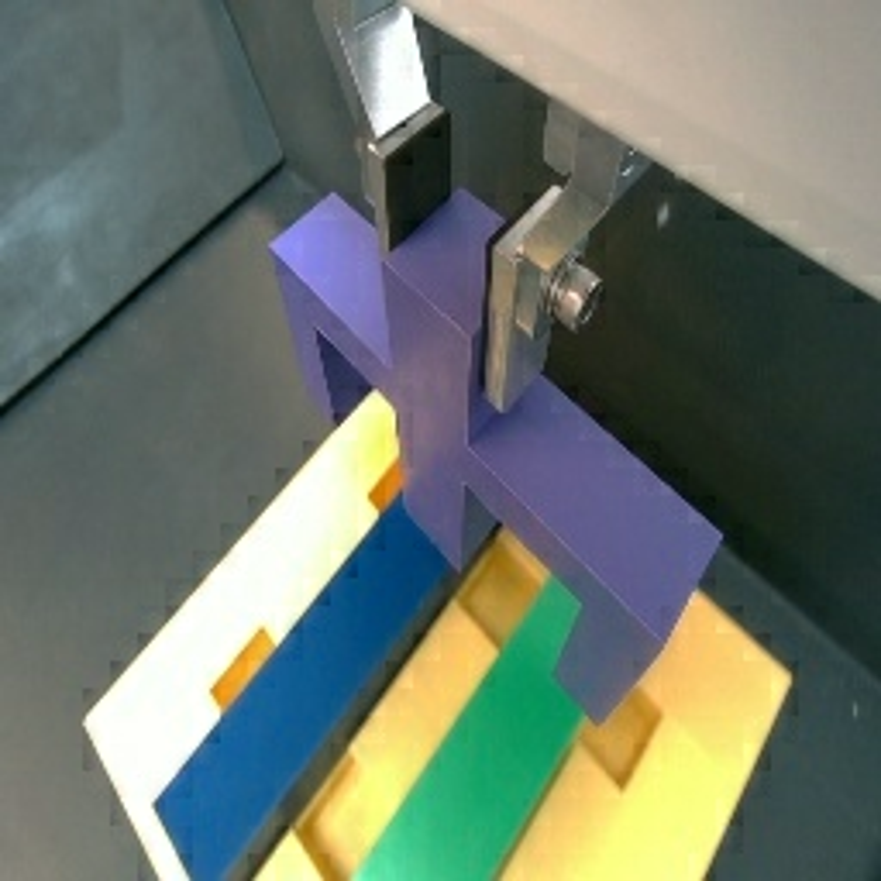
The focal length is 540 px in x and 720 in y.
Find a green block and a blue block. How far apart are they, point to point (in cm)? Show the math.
Green block: at (473, 803), depth ≈ 20.1 cm
Blue block: at (235, 793), depth ≈ 20.8 cm
Difference across the image ≈ 9.2 cm
Depth difference = 20.8 − 20.1 = 0.7 cm
Total distance = √(difference across the image² + depth difference²) = √(9.2² + 0.7²) = 9.2 cm
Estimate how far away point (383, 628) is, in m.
0.231
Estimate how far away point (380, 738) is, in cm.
23.7
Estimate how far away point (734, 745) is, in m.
0.227
